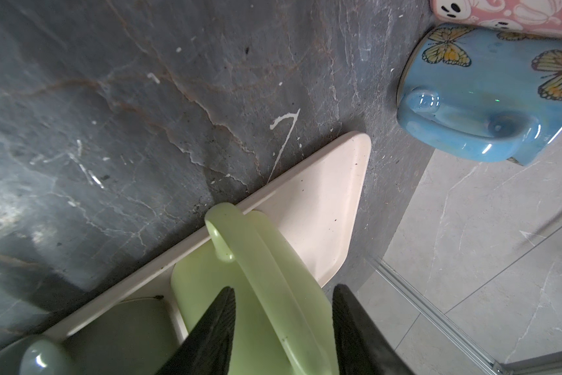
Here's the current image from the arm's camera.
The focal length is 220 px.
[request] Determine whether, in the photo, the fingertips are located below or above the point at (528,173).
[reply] In the photo, the fingertips are below the point at (528,173).
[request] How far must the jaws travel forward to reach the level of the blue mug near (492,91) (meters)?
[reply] Estimated 0.106 meters.
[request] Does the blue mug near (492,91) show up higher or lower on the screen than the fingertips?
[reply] In the frame, the blue mug near (492,91) appears higher than the fingertips.
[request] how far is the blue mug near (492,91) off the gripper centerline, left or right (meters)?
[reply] 0.154 meters to the right, approximately.
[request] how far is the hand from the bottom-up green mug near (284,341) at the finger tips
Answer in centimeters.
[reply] Close to 1.3 centimeters.
